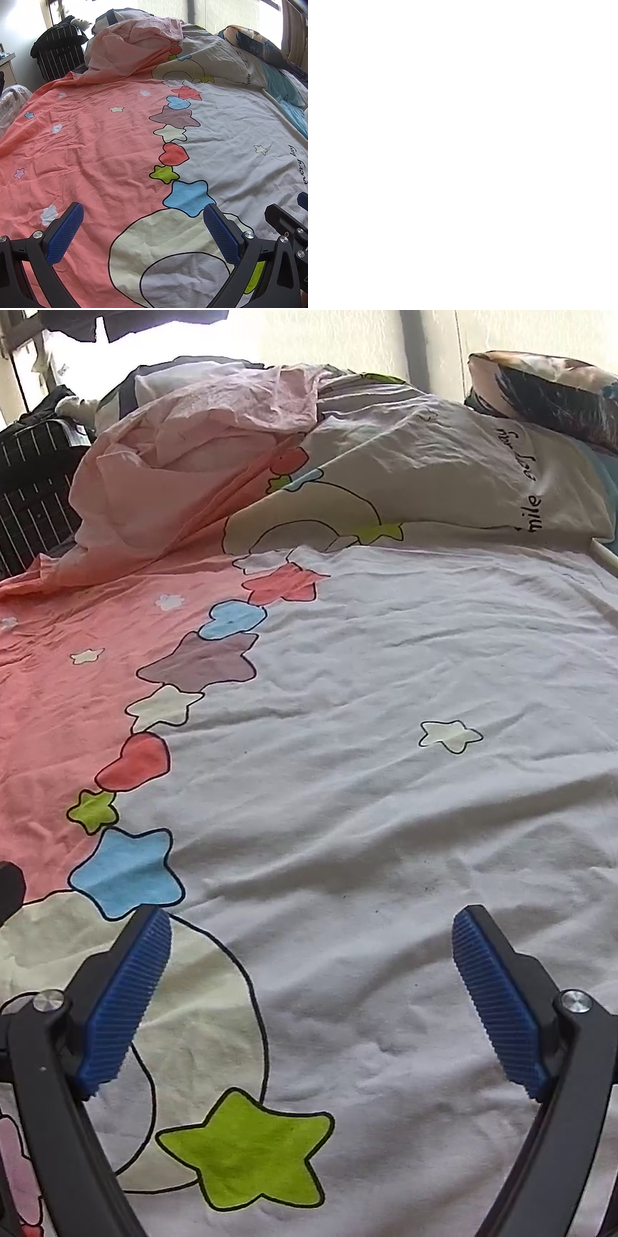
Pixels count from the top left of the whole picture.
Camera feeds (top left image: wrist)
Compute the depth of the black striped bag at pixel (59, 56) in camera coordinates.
22.7 inches.

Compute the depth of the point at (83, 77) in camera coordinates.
16.5 inches.

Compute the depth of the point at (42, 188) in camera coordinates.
7.2 inches.

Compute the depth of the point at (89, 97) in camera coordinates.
14.6 inches.

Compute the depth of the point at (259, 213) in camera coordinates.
6.1 inches.

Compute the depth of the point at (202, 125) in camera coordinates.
10.8 inches.

